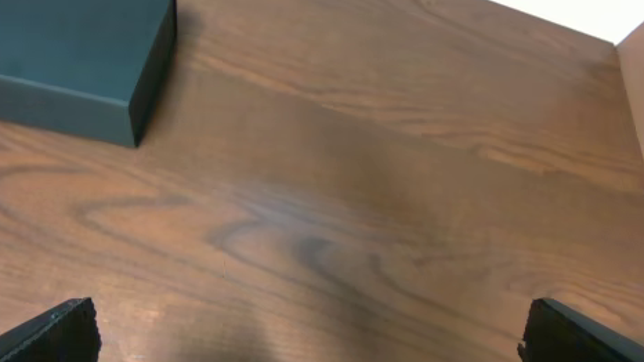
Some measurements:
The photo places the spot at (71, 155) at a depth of 18 in.
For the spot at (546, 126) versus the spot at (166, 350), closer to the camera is the spot at (166, 350).
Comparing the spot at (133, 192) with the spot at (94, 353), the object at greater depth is the spot at (133, 192).
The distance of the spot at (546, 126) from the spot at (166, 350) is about 23 in.
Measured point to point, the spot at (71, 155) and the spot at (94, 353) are 17 in apart.
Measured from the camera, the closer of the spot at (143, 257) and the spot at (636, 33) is the spot at (143, 257).
